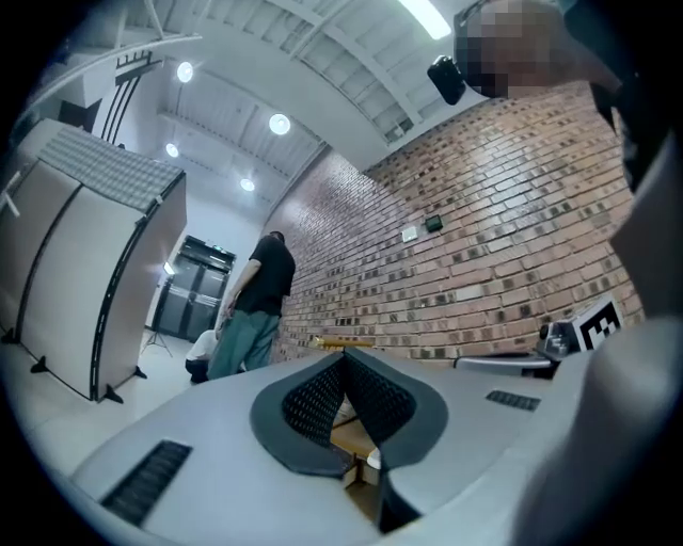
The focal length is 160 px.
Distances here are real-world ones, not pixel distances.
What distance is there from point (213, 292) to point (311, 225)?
438.0 centimetres

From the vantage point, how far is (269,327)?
3.365 feet

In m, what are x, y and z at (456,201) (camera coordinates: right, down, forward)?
(0.636, -0.386, 0.757)

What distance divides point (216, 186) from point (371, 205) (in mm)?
6476

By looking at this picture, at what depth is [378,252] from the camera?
1.071 m

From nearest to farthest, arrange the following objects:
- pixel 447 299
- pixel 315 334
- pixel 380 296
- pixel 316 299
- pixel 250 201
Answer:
pixel 447 299, pixel 380 296, pixel 315 334, pixel 316 299, pixel 250 201

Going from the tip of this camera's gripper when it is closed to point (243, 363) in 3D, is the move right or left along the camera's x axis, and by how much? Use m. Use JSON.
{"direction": "left", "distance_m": 0.704}

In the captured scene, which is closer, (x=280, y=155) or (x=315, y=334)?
(x=315, y=334)

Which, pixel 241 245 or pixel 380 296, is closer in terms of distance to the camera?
pixel 380 296

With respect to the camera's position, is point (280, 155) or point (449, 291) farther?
point (280, 155)

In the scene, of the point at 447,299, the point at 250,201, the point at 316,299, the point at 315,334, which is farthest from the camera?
the point at 250,201

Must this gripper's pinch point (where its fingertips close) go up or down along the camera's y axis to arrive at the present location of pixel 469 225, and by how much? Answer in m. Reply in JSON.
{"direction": "up", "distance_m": 0.274}

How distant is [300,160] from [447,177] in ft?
16.644

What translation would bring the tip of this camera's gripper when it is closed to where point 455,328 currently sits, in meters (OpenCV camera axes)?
(0.467, 0.199, 0.470)

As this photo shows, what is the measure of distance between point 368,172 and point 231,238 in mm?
5312

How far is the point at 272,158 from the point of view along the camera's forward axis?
172.76 inches

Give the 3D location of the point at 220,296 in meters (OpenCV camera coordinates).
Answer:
(-3.882, 0.875, 4.365)

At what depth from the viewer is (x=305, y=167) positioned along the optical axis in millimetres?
4328

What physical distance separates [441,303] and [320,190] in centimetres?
243.4

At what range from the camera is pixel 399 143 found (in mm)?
1329

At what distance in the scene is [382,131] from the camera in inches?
58.29

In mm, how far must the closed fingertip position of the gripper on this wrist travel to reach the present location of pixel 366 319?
878

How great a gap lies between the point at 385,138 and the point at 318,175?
70.47 inches

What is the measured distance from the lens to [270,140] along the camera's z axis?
12.487ft

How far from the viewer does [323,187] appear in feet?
7.841

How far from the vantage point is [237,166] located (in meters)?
4.469

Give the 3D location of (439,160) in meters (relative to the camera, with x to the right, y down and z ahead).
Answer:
(0.687, -0.781, 0.921)
